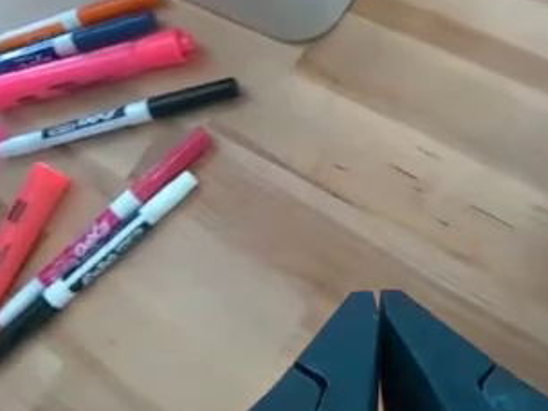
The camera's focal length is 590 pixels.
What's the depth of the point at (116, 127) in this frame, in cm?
about 31.1 cm
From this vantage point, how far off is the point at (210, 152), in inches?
about 11.7 in
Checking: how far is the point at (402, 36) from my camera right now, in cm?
about 29.0 cm
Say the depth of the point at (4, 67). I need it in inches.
about 13.5 in
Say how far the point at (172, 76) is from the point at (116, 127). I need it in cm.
about 4.0 cm
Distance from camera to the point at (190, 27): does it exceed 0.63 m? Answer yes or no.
no
